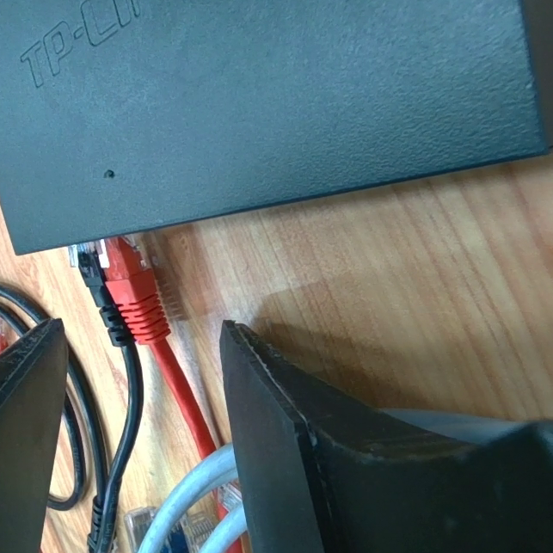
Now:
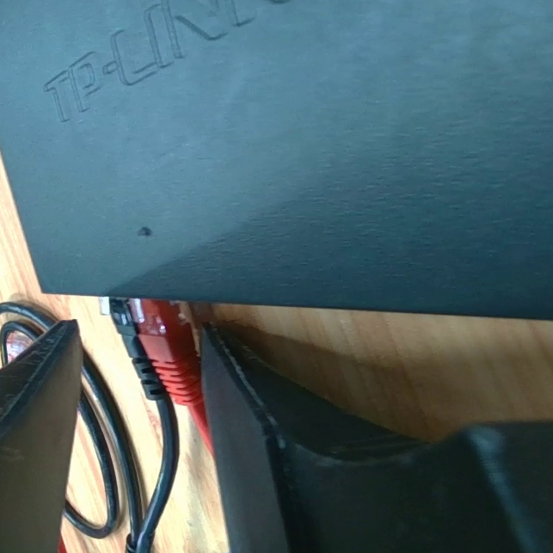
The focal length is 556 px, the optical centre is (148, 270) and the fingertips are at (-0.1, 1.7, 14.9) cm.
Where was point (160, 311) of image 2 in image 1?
[124, 257]
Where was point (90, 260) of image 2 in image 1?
[60, 208]
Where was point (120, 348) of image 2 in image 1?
[88, 301]
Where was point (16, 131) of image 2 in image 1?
out of view
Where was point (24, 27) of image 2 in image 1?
[2, 6]
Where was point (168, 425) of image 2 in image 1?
[132, 373]
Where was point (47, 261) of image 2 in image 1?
[20, 220]
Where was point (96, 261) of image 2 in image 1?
[65, 208]
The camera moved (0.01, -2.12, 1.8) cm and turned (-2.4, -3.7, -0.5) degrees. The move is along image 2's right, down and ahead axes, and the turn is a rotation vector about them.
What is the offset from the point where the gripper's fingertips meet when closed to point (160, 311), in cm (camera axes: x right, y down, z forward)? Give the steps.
Same point in image 1: (124, 257)
Lens distortion: small
With the camera's turn undone = (124, 257) rotated by (2.4, 3.7, 0.5) degrees = (160, 234)
Disparity in y = 234 - 311 = -77 px
Pixels from centre = 234 - 270 = -36 px
Depth = (focal length · move down - pixels from centre · move ahead) / disparity = (556 · (-2.12) - (-36) · 1.8) / (-77) = (-1178.72 - (-64.8)) / (-77) = -1113.92 / (-77) = 14.5 cm
Right of the camera = (x - centre x) · depth / focal length = (160 - 148) · 14.5 / 556 = 0.3 cm
Down from the camera = (y - centre y) · depth / focal length = (311 - 270) · 14.5 / 556 = 1.1 cm
Offset = (right, down, depth) - fingertips = (0.3, 1.1, 14.5) - (-0.1, 1.7, 14.9) = (0.4, -0.6, -0.4) cm
Between the fingers? yes
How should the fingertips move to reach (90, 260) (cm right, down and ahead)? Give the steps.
Same point in image 1: (60, 208)
Lens distortion: small
With the camera's turn undone = (60, 208) rotated by (2.4, 3.7, 0.5) degrees = (97, 184)
Disparity in y = 184 - 260 = -76 px
Pixels from centre = 184 - 270 = -86 px
Depth = (focal length · move down - pixels from centre · move ahead) / disparity = (556 · (-2.12) - (-86) · 1.8) / (-76) = (-1178.72 - (-154.8)) / (-76) = -1023.92 / (-76) = 13.5 cm
Right of the camera = (x - centre x) · depth / focal length = (90 - 148) · 13.5 / 556 = -1.4 cm
Down from the camera = (y - centre y) · depth / focal length = (260 - 270) · 13.5 / 556 = -0.2 cm
Offset = (right, down, depth) - fingertips = (-1.4, -0.2, 13.5) - (-0.1, 1.7, 14.9) = (-1.3, -1.9, -1.4) cm
Between the fingers? no
